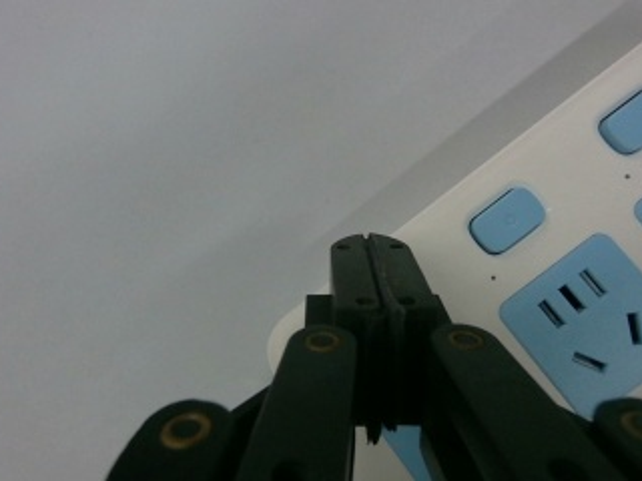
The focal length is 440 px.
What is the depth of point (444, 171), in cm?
14.7
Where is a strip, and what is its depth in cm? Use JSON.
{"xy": [588, 269], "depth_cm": 10.9}
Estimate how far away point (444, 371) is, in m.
0.065
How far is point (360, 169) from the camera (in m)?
0.151
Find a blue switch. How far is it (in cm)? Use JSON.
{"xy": [508, 219], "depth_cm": 11.2}
